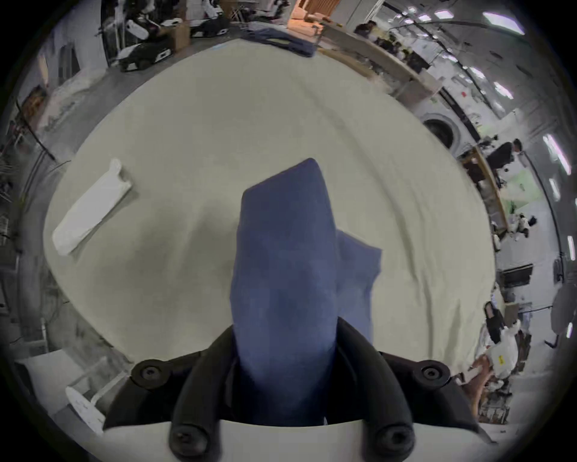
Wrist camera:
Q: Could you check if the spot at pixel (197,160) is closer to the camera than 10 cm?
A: No.
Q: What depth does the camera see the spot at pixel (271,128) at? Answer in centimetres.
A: The depth is 24.6 cm.
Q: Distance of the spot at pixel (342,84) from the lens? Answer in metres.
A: 0.394 m from the camera.
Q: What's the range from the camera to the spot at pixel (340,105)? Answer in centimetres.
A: 33.5 cm.
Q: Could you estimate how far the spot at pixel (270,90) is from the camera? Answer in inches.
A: 10.9 in or so.
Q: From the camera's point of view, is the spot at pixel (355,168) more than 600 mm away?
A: No.
